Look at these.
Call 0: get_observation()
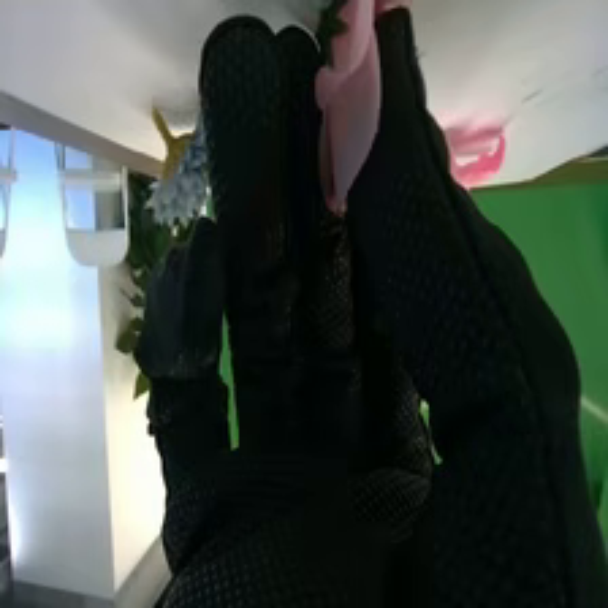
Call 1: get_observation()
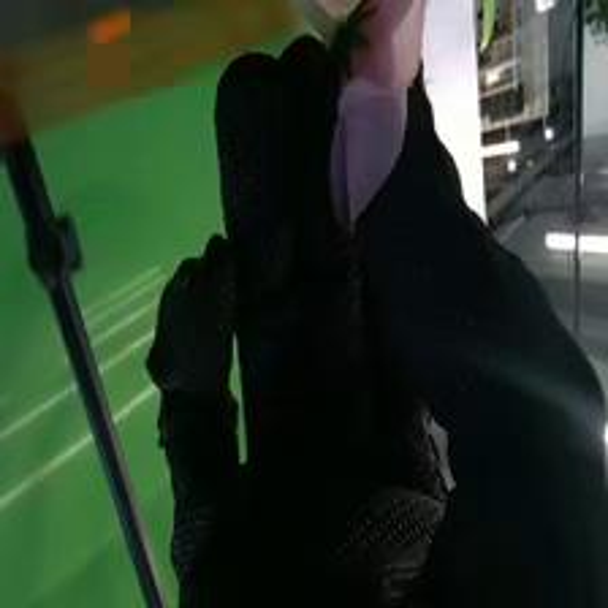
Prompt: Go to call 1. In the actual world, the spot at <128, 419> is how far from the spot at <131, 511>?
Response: Roughly 0.9m.

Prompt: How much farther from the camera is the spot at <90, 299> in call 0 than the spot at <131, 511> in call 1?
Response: 2.1m.

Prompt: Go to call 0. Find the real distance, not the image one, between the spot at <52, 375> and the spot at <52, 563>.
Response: Roughly 0.9m.

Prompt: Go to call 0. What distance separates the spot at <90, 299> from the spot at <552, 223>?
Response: Roughly 2.9m.

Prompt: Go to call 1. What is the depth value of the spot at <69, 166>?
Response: Roughly 0.9m.

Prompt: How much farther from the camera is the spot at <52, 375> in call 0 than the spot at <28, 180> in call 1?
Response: 2.2m.

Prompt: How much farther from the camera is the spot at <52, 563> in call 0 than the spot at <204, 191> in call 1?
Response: 1.4m.

